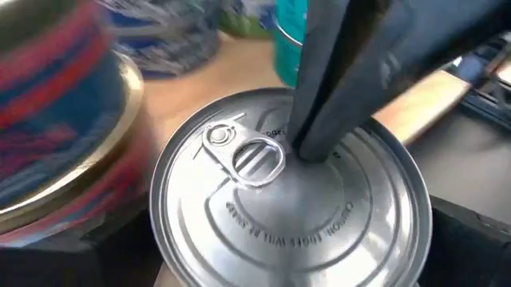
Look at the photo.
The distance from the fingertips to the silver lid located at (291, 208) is 3.1cm.
